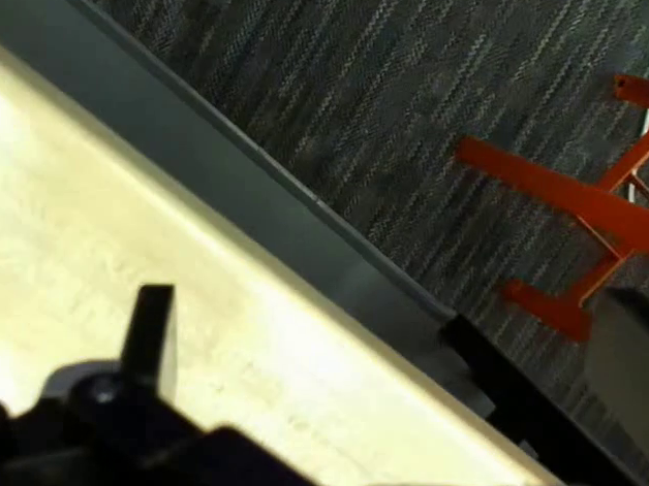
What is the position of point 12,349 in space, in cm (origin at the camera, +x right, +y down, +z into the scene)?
(-10.5, 3.6, 24.7)

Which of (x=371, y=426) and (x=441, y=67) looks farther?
(x=441, y=67)

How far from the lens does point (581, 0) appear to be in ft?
4.258

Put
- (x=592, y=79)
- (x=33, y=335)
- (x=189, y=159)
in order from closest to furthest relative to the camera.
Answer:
(x=33, y=335)
(x=189, y=159)
(x=592, y=79)

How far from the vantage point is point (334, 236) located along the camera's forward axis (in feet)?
4.386

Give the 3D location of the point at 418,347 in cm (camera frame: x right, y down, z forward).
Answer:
(17.0, 19.3, 142.7)

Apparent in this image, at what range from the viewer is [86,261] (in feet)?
0.800

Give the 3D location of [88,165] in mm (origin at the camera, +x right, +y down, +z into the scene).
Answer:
(-75, -25, 236)

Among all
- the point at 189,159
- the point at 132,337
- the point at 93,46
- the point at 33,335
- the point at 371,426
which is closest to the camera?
the point at 132,337

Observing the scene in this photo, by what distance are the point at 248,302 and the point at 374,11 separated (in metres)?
1.055

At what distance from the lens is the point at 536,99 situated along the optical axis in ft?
4.362

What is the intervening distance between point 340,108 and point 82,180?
1057mm

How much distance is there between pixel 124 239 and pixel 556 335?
1.332 metres

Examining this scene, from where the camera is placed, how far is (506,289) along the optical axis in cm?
139.3

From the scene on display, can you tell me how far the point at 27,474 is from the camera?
4.13 inches

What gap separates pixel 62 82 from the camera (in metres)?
1.181

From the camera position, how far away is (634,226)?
2.947 feet

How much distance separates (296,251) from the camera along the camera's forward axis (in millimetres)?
1334

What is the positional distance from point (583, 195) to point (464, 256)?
1.334 feet

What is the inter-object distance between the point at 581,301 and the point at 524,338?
7.42 inches

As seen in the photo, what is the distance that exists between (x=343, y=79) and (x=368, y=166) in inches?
6.07

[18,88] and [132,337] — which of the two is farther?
[18,88]

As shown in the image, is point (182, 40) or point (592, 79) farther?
point (592, 79)
